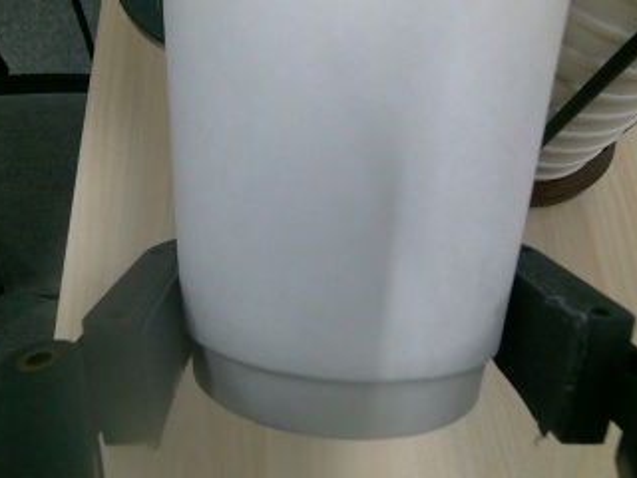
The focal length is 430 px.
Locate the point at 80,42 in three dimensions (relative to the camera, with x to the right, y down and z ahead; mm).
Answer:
(-589, -485, 1034)

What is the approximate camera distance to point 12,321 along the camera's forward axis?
1.015 feet

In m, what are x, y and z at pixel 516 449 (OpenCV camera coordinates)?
(0.094, 0.101, 0.210)

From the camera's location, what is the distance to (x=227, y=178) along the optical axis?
6.7 centimetres

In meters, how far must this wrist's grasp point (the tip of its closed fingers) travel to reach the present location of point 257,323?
0.045

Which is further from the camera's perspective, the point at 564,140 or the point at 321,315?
the point at 564,140

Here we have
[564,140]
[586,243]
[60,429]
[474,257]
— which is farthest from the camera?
[586,243]

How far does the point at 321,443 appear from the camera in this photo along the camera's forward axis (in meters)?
0.208

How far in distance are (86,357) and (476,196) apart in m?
0.066

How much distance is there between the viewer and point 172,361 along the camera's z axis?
0.258 ft

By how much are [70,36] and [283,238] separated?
1.253 metres

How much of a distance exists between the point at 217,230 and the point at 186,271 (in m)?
0.014

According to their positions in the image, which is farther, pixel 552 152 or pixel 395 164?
pixel 552 152

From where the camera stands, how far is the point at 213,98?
6.5cm

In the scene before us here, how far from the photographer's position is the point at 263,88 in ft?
0.201

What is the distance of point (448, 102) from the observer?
2.43 inches

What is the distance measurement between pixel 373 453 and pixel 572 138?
175mm

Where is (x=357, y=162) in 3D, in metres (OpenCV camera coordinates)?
(0.006, -0.011, 0.063)

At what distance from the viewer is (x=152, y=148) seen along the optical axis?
255mm

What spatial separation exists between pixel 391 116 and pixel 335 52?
0.038 feet

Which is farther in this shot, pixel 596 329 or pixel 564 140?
pixel 564 140

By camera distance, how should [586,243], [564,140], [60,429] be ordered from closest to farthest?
[60,429], [564,140], [586,243]

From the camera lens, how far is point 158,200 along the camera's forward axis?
24.4 centimetres

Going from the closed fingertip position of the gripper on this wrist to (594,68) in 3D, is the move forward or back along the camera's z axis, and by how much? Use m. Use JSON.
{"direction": "forward", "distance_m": 0.057}

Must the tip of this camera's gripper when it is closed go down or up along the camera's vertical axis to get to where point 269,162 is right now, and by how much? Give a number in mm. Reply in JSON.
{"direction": "up", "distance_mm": 20}

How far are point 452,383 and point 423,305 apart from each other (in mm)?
17

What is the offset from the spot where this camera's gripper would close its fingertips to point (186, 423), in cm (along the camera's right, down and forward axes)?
(-6.8, 8.2, 9.5)
